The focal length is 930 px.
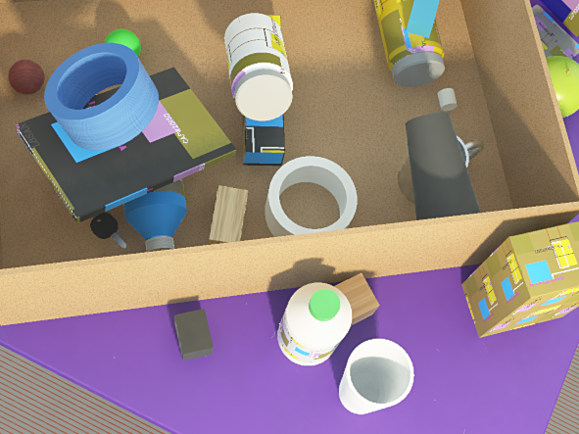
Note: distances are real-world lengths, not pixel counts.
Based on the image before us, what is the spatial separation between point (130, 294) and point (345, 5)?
1.550 ft

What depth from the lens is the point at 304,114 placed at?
112.6cm

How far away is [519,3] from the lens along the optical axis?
103.0 centimetres

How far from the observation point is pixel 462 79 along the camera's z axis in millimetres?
1168

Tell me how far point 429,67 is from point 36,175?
47.2 centimetres

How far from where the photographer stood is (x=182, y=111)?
1030 mm

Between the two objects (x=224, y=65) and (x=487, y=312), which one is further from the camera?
(x=224, y=65)

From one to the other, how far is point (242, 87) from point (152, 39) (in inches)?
8.39

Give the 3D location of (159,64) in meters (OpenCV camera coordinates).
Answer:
(-0.156, -0.183, 1.128)

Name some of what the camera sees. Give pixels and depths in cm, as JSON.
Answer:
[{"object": "cup", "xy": [438, 168], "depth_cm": 97.1}, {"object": "block", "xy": [228, 215], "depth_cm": 102.9}]

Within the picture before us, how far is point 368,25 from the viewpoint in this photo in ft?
3.87

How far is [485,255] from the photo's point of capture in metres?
1.05

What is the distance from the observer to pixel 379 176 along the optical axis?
1108mm

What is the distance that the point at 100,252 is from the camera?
1038mm

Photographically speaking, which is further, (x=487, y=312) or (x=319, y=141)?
(x=319, y=141)

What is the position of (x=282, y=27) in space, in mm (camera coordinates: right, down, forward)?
(-8, -235, 1165)

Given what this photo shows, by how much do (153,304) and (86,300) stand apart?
0.269 ft
